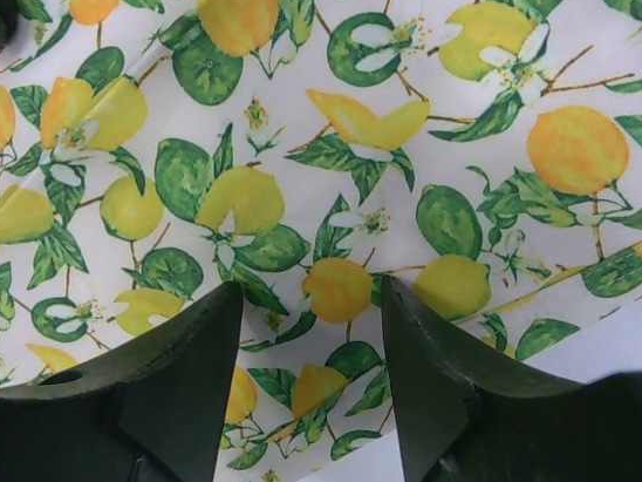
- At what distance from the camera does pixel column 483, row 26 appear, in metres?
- Approx. 0.118 metres.
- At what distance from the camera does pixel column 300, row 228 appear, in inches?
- Approx. 5.5 inches.
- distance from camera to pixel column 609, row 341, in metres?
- Approx. 0.141 metres.
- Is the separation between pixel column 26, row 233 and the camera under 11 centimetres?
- No.
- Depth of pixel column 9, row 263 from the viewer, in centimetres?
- Approx. 15.8 centimetres.
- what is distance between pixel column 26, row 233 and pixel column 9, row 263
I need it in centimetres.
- Approx. 1.4 centimetres.
